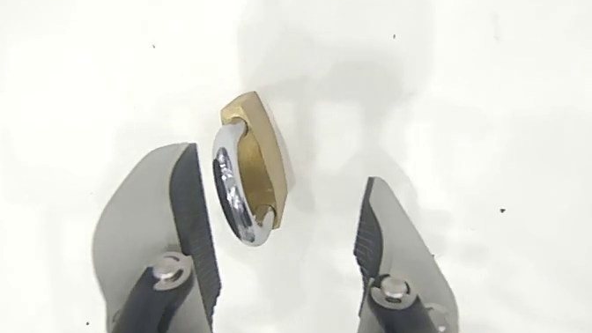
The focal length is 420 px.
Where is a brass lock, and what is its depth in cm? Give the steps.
Pixel: (258, 147)
Endpoints: (235, 99), (264, 242)
Apparent size = √((264 − 235)² + (242 − 99)²) = 146 px
True size ≈ 4.8 cm
Distance = focal length × true size / apparent size = 420 × 4.8 / 146 = 13.8 cm
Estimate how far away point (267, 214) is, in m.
0.147
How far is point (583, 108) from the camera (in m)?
0.154
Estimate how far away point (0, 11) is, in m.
0.163
